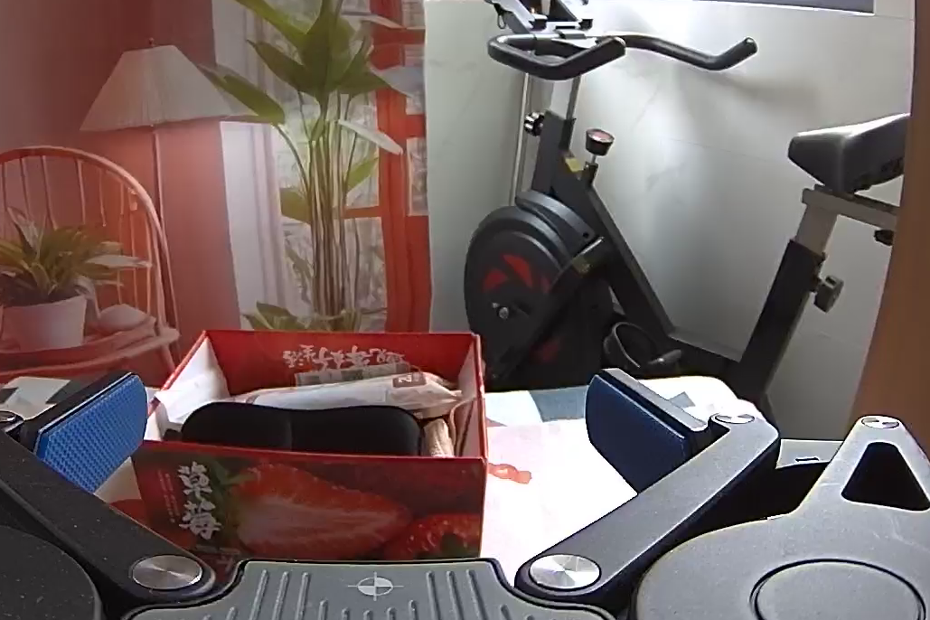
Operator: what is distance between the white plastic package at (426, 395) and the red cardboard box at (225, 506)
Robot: 20.6 cm
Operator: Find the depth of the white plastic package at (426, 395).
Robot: 59.6 cm
